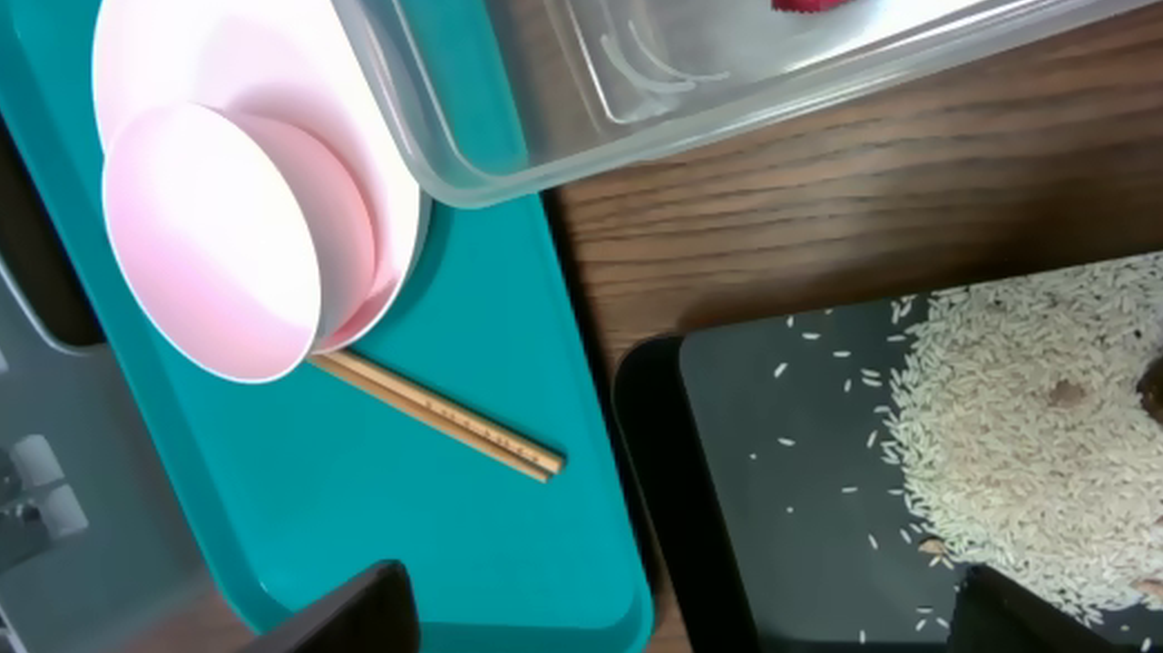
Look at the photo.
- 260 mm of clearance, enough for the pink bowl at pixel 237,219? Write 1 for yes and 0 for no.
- 1
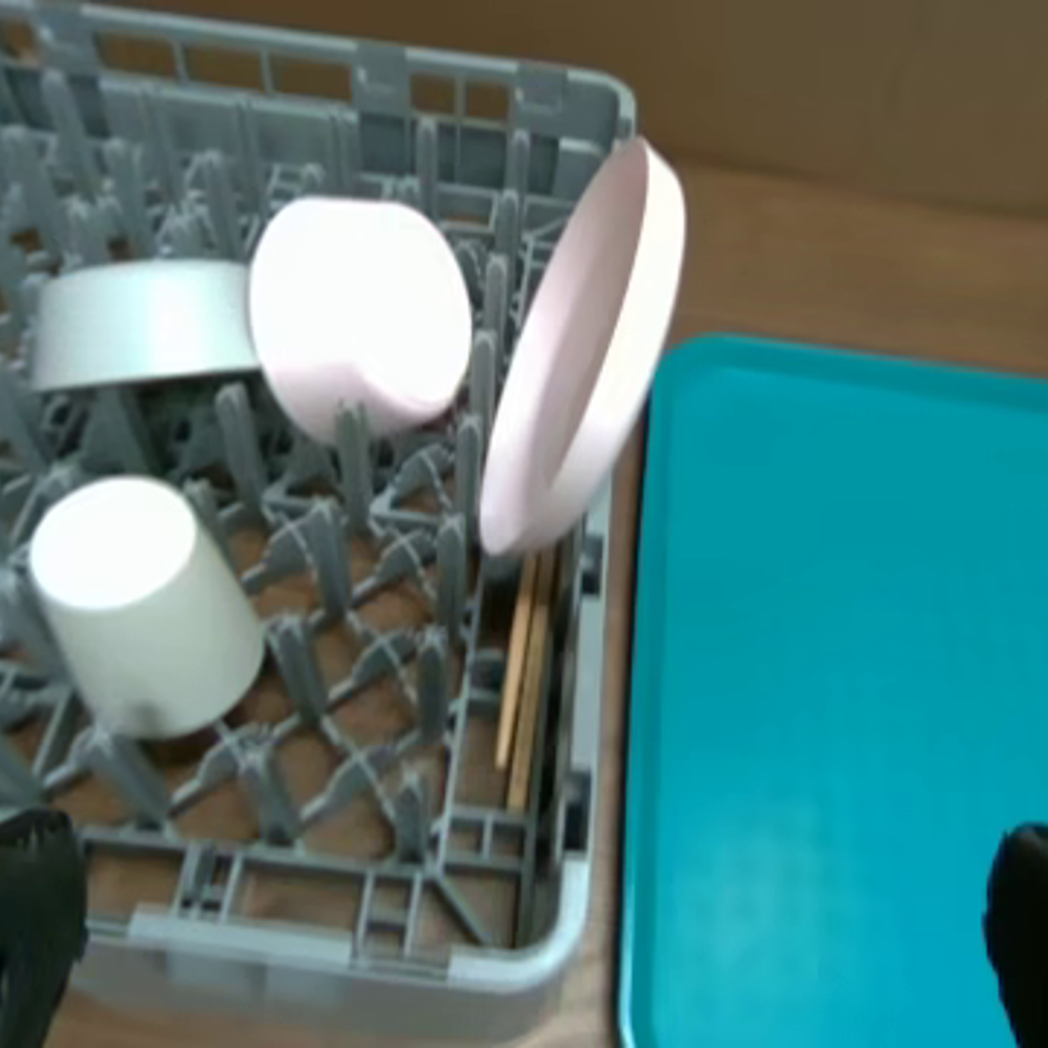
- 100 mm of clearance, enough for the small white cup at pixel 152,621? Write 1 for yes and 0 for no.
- 1
